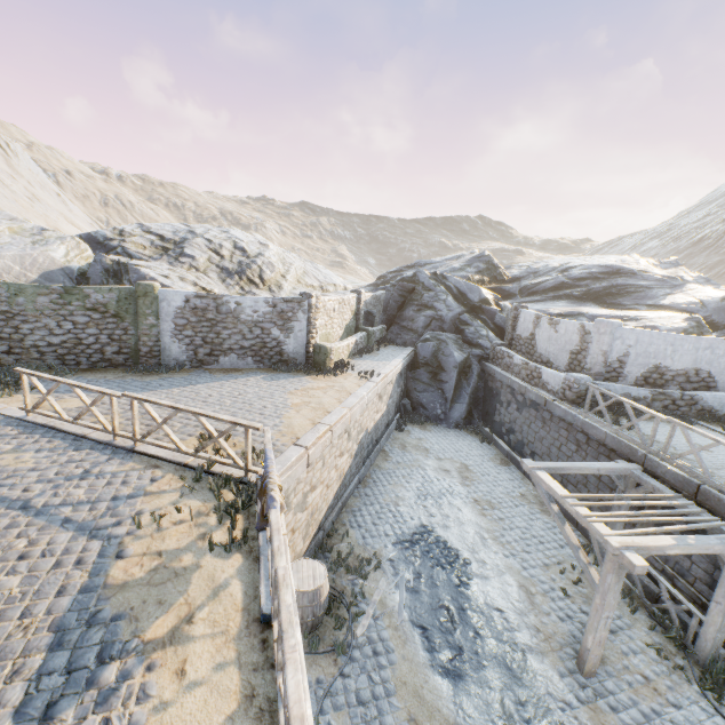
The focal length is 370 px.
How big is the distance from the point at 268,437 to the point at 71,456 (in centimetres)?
454

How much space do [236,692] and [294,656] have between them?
1.45 meters

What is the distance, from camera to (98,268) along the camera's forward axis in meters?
15.6

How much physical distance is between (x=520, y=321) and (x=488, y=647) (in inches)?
580

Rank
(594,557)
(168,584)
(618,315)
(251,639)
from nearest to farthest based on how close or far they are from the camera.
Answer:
1. (251,639)
2. (168,584)
3. (594,557)
4. (618,315)

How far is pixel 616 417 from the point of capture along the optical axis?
12162 mm

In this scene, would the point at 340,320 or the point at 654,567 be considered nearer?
the point at 654,567

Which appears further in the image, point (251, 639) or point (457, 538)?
point (457, 538)

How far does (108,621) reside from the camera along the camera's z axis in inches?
170

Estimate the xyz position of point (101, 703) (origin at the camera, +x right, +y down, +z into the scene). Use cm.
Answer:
(-251, 328, 353)

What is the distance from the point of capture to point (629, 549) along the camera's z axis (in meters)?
6.66

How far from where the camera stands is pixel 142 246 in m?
20.3

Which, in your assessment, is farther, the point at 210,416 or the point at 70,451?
the point at 70,451

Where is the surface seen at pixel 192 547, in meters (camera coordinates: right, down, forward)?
(-2.56, 2.78, 5.53)

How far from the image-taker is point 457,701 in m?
6.75

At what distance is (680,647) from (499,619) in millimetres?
3877

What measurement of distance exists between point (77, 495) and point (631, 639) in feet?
38.9

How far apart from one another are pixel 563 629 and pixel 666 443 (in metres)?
5.35

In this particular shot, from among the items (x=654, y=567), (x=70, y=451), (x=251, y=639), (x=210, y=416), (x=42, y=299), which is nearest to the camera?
(x=251, y=639)

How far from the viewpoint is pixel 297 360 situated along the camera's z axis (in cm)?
1558

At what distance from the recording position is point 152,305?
526 inches

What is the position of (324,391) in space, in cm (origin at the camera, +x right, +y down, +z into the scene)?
(-136, 103, 1299)

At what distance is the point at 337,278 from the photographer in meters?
30.4
